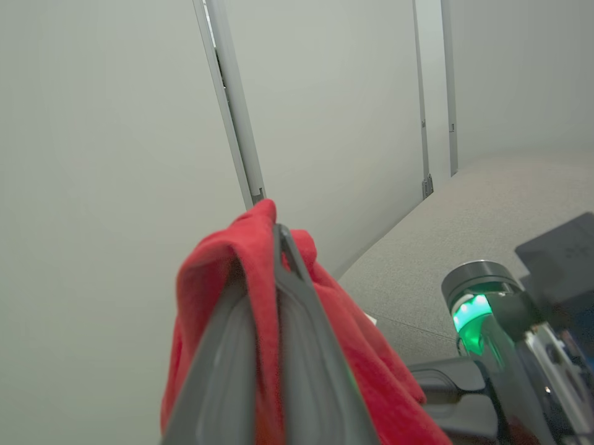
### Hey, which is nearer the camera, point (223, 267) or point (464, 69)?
point (223, 267)

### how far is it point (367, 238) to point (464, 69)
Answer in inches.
29.9

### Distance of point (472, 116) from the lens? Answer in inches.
49.0

